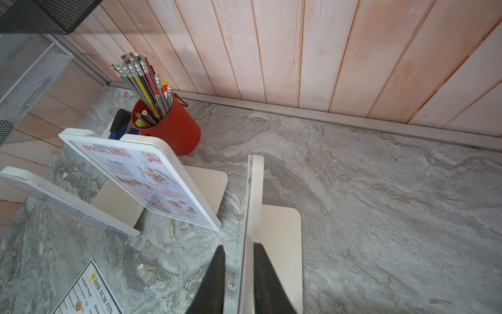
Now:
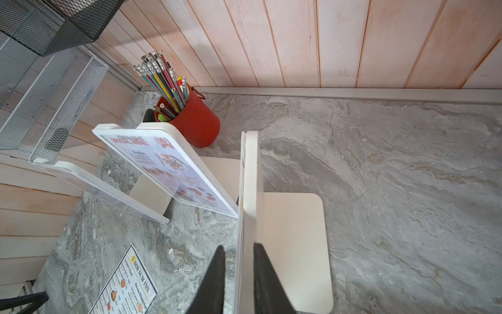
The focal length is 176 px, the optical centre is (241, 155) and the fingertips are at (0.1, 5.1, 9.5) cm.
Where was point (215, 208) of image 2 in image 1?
[193, 220]
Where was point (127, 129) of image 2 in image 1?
[107, 139]
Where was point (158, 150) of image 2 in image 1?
[141, 163]
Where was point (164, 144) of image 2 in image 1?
[151, 158]
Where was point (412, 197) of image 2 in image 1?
[372, 214]
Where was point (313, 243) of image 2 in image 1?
[289, 256]
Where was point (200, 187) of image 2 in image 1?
[182, 200]
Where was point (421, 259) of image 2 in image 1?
[378, 268]
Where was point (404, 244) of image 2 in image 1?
[365, 255]
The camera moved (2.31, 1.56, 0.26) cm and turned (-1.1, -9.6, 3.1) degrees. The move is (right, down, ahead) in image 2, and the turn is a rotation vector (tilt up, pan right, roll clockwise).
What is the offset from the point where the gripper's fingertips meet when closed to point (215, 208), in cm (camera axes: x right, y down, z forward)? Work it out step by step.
Same point in image 1: (193, 220)
Lens distortion: small
With the camera's turn undone = (193, 220) rotated by (1.1, 9.6, -3.1) degrees = (227, 216)
Shift in x = 227 - 215 = 12 px
Pixels from centre = 227 - 241 = -14 px
Depth = (focal length * move right - pixels from centre * move ahead) / shift = (176 * 2.31 - (-14) * 0.26) / 12 = (406.56 - (-3.64)) / 12 = 410.2 / 12 = 34.2 cm
Right of the camera ~ -5.0 cm
Down from the camera ~ 9.7 cm
Offset = (right, down, depth) - fingertips = (-5.0, 9.7, 34.2) - (0.1, 5.1, 9.5) = (-5.1, 4.6, 24.7) cm
If I closed now, would that point be between the fingertips? no
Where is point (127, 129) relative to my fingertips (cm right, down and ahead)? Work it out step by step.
Same point in image 1: (107, 139)
Lens distortion: small
With the camera's turn undone = (107, 139) rotated by (1.1, 9.6, -3.1) degrees = (148, 143)
Shift in x = 148 - 127 = 21 px
Pixels from centre = 148 - 241 = -93 px
Depth = (focal length * move right - pixels from centre * move ahead) / shift = (176 * 2.31 - (-93) * 0.26) / 21 = (406.56 - (-24.18)) / 21 = 430.74 / 21 = 20.5 cm
Right of the camera ~ -13.2 cm
Down from the camera ~ -2.8 cm
Offset = (right, down, depth) - fingertips = (-13.2, -2.8, 20.5) - (0.1, 5.1, 9.5) = (-13.3, -7.9, 11.0) cm
If I closed now, would that point be between the fingertips? no
